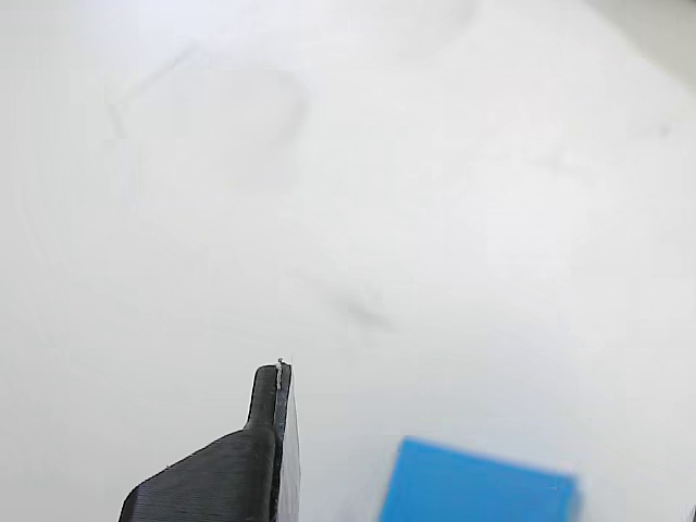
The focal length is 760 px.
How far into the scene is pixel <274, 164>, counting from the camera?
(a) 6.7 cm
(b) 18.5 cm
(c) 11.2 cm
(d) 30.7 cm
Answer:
(d) 30.7 cm
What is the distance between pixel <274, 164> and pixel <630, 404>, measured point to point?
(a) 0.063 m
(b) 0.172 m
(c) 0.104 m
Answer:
(b) 0.172 m
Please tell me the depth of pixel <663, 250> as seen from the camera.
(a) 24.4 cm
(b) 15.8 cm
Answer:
(a) 24.4 cm
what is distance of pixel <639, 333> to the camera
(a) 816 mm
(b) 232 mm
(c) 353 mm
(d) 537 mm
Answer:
(b) 232 mm
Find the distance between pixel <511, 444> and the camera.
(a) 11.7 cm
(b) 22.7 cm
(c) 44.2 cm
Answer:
(b) 22.7 cm
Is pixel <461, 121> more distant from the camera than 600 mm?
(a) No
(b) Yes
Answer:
(a) No
